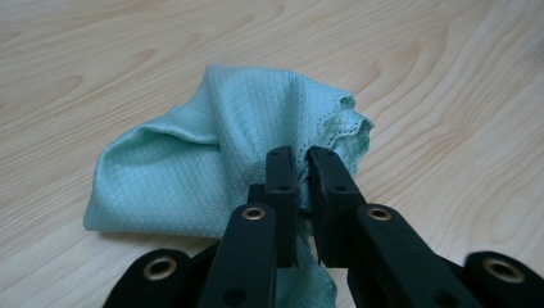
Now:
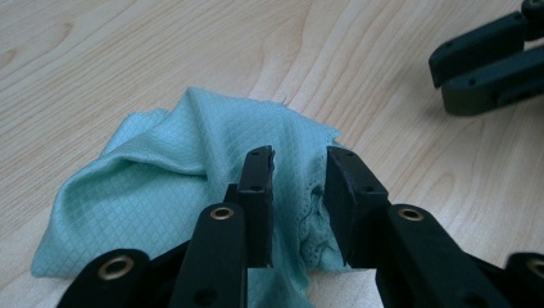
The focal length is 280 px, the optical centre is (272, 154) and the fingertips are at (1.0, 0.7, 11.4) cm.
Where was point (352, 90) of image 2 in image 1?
[485, 84]
